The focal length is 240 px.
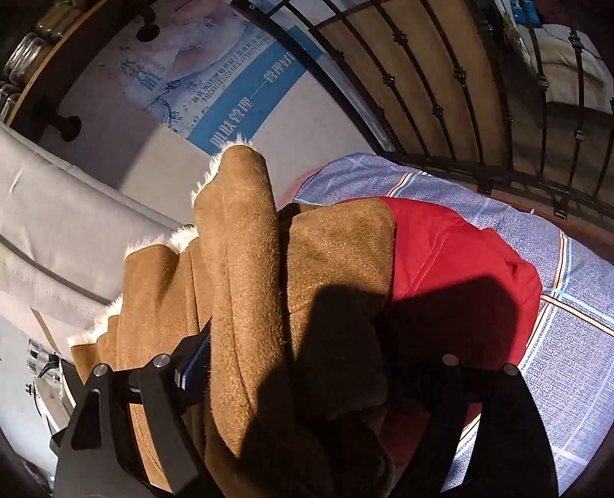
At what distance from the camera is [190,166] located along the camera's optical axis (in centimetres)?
56.2

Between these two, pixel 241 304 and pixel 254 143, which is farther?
pixel 254 143

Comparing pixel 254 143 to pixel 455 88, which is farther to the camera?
pixel 254 143

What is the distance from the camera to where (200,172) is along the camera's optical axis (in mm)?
585

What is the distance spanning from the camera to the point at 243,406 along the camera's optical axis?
0.060 metres

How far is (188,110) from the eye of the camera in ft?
1.647

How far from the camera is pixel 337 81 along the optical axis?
69.4 centimetres

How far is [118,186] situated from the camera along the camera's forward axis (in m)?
0.452

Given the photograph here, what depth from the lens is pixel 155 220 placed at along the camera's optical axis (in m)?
0.339

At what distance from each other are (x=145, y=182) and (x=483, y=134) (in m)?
0.933

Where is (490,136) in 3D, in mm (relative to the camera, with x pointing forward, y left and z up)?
(452, -518, 314)

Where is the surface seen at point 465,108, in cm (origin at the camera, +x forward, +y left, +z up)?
(43.2, -42.2, 36.9)

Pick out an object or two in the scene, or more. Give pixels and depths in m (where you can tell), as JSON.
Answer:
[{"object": "red garment", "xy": [461, 249]}, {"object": "blue checked bed sheet", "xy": [557, 345]}, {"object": "black iron railing", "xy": [459, 74], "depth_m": 0.349}]

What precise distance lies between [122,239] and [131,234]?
1.7 cm

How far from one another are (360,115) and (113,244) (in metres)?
0.899

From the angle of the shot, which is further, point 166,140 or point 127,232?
point 166,140

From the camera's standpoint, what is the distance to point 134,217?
0.989 feet

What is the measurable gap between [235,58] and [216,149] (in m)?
0.305
